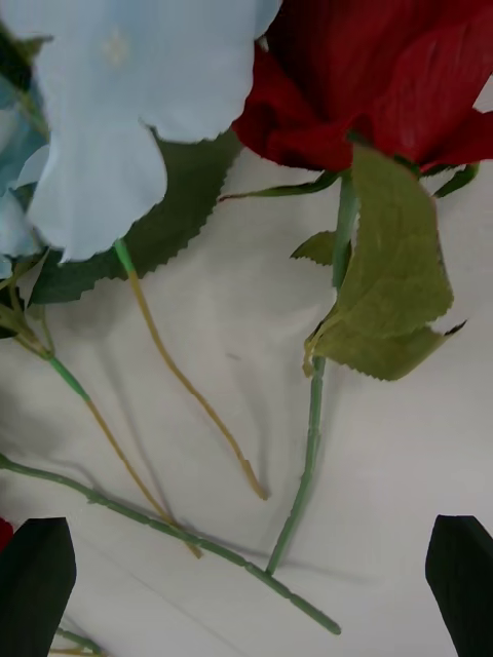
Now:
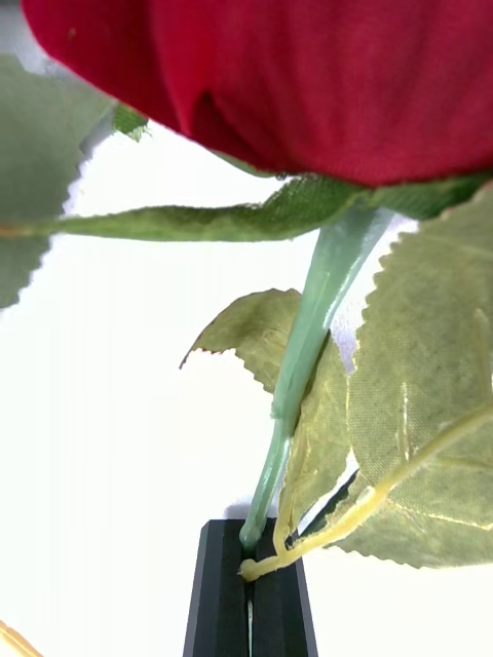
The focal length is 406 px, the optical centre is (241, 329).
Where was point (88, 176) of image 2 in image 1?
[237, 164]
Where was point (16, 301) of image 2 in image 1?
[198, 233]
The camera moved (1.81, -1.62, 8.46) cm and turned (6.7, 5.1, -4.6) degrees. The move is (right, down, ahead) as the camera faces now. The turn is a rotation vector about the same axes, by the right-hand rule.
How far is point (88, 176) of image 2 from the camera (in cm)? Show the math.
In image 1: (237, 164)
Lens distortion: small
With the camera's turn undone = (237, 164) rotated by (-6.7, -5.1, 4.6) degrees = (213, 215)
Disparity in x = 213 − 88 = 125 px
Pixels from centre = 213 − 241 = -28 px
Depth = (focal length × move right − pixels from centre × move ahead) / disparity = (406 × 1.81 − (-28) × 8.46) / 125 = (734.86 − (-236.88)) / 125 = 971.74 / 125 = 7.8 cm
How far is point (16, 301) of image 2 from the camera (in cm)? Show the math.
In image 1: (198, 233)
Lens distortion: small
With the camera's turn undone = (198, 233) rotated by (-6.7, -5.1, 4.6) degrees = (168, 277)
Disparity in x = 168 − 16 = 152 px
Pixels from centre = 168 − 241 = -73 px
Depth = (focal length × move right − pixels from centre × move ahead) / disparity = (406 × 1.81 − (-73) × 8.46) / 152 = (734.86 − (-617.58)) / 152 = 1352.44 / 152 = 8.9 cm
